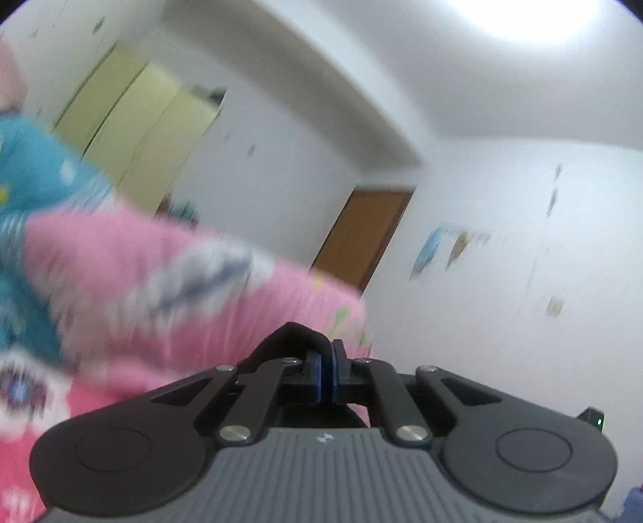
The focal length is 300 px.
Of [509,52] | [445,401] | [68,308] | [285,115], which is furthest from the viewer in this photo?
[285,115]

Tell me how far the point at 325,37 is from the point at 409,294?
203.6 cm

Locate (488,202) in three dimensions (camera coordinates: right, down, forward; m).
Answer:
(1.146, -0.506, 1.842)

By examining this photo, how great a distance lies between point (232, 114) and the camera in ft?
7.842

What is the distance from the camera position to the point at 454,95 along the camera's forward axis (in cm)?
196.2

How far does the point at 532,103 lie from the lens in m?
1.493

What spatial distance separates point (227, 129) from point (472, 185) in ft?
7.000

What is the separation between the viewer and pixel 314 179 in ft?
9.726

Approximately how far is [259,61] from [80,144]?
179.4cm

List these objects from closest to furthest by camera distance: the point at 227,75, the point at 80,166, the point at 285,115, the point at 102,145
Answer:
the point at 80,166
the point at 102,145
the point at 227,75
the point at 285,115

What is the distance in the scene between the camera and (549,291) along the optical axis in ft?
4.302

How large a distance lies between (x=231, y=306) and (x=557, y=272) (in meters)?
1.653

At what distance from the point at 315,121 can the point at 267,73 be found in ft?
2.343

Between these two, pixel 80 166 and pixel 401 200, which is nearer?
pixel 80 166

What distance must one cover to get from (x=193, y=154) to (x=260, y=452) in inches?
108.92

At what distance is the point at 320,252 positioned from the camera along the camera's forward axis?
3.168 meters

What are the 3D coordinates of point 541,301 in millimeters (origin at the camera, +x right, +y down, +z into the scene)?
(1188, 146, 1331)

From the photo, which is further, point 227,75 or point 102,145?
point 227,75

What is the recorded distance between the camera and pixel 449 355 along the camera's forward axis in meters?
1.617

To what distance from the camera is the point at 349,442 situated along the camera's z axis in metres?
0.058

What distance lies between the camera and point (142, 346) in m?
0.495

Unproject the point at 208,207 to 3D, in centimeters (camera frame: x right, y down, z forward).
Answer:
(-103.4, -60.4, 253.3)

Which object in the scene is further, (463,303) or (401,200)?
(401,200)
